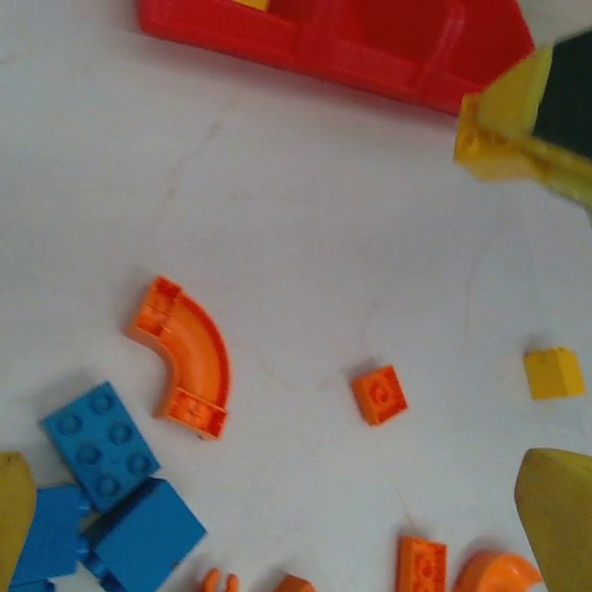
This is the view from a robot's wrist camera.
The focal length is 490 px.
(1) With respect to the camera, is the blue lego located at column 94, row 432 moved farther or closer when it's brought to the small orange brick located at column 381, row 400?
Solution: farther
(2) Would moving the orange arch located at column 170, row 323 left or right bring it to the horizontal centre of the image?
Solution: right
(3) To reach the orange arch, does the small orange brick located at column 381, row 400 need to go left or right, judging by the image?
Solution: left
